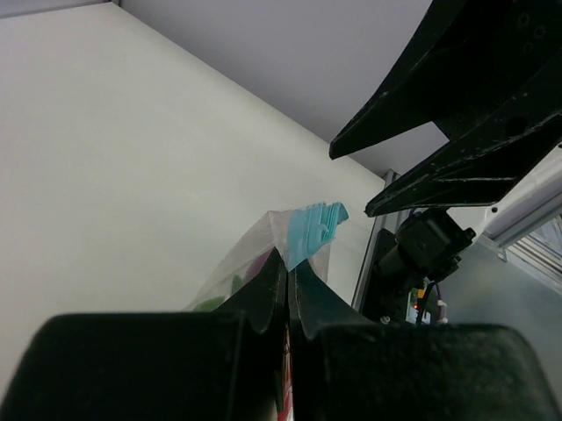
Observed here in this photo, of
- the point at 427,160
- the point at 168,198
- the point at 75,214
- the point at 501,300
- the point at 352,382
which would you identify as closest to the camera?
the point at 352,382

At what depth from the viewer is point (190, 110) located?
0.604 meters

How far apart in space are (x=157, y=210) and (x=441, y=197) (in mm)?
354

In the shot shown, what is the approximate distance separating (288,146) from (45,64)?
41.6cm

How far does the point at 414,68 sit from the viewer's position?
0.184 metres

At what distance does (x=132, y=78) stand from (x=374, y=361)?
0.672 metres

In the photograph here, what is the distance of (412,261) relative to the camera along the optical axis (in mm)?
470

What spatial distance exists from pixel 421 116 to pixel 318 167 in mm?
445

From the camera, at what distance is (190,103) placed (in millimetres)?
617

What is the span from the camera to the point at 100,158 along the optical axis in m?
0.456

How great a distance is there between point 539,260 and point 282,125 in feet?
2.242

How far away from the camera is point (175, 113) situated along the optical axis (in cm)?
58.2

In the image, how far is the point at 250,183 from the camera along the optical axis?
0.550m

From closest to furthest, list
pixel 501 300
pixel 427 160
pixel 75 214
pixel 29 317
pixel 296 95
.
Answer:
1. pixel 427 160
2. pixel 29 317
3. pixel 75 214
4. pixel 501 300
5. pixel 296 95

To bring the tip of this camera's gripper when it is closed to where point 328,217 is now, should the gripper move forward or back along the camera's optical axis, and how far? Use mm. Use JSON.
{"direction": "back", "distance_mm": 19}

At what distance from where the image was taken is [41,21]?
0.592 meters

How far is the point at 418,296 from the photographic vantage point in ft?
1.779

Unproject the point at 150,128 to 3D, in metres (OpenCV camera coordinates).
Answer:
(-0.210, -0.129, 0.533)

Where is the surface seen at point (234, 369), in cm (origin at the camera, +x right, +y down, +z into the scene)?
(-0.5, 1.7, 3.6)

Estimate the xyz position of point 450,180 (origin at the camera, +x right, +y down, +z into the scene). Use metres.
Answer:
(0.087, -0.016, 0.181)

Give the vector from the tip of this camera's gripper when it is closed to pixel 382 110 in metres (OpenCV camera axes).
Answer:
(0.055, -0.078, 0.049)

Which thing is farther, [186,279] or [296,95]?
[296,95]

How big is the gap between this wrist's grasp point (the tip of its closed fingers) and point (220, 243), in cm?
31.6

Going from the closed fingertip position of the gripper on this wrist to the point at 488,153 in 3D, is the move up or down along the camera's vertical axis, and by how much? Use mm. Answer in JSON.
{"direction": "up", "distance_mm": 49}

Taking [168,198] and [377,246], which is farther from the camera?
[377,246]

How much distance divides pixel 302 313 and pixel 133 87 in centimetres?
61.3
